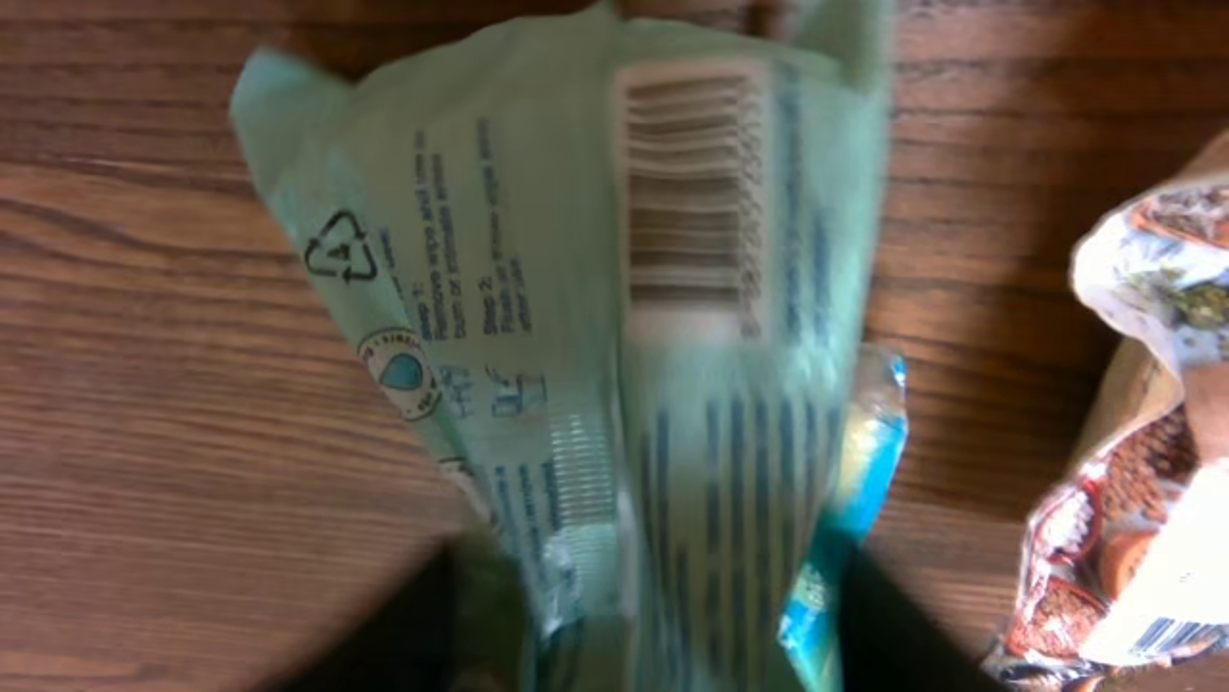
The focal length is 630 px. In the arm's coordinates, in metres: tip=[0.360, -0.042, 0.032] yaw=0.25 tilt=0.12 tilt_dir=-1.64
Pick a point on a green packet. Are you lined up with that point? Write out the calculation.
Green packet: pixel (573, 204)
Going straight down, the gripper lands at: (621, 406)
Error right in the picture ≈ -0.006 m
Error up in the picture ≈ 0.054 m
Picture right, in the arm's axes = (cos(yaw), sin(yaw)) = (cos(0.25), sin(0.25)) = (0.969, 0.247)
Picture up, in the arm's axes = (-sin(yaw), cos(yaw)) = (-0.247, 0.969)
Move = error right * picture right + error up * picture up = -0.006 * (0.969, 0.247) + 0.054 * (-0.247, 0.969) = (-0.019, 0.051) m
Goal = tip + move = (0.360, -0.042) + (-0.019, 0.051) = (0.341, 0.009) m
Distance to move = sqrt((-0.019)^2 + 0.051^2) = 0.054 m
Lined up (within 0.02 m)? 0.054 >= 0.02, so no
